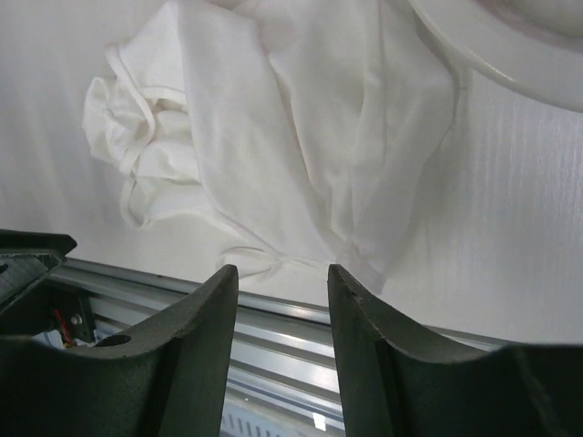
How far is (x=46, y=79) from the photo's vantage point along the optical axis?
13.45 inches

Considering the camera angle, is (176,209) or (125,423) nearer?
(125,423)

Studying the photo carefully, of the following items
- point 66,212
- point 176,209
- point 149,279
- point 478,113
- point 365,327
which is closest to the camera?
point 365,327

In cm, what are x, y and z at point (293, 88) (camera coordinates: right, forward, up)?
(0.1, 16.9, 6.3)

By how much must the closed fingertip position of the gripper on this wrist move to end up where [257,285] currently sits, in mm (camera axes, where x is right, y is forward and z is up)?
(-22, 123, -28)

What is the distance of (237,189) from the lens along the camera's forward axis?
19.7cm

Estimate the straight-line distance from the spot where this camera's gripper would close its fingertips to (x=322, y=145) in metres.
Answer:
0.068

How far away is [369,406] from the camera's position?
77 mm

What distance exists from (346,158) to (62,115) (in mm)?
310

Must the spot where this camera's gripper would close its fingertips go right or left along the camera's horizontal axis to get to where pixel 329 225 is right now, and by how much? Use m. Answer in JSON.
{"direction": "right", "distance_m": 0.024}

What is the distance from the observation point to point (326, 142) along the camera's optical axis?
17.7cm

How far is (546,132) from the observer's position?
0.508 feet

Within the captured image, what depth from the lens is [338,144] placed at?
0.177 metres

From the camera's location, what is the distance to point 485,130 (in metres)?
0.166

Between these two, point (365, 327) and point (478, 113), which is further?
point (478, 113)

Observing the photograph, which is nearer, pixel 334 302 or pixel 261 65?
pixel 334 302

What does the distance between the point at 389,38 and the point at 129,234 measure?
28.8cm

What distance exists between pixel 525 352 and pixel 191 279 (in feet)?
0.988

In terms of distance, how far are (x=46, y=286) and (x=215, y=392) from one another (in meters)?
0.452

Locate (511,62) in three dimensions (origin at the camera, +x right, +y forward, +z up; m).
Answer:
(0.053, 0.085, 0.038)

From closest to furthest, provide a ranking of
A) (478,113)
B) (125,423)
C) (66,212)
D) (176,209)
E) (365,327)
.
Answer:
(125,423)
(365,327)
(478,113)
(176,209)
(66,212)

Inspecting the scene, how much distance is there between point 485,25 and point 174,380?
105mm

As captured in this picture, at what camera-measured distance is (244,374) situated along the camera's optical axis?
0.309 m

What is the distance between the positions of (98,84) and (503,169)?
0.260 metres

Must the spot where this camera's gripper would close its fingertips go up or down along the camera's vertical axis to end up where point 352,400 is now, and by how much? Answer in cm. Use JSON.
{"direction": "down", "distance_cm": 2.8}

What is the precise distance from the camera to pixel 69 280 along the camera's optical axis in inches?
16.93

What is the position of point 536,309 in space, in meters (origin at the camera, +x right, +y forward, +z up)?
(0.123, 0.176, -0.044)
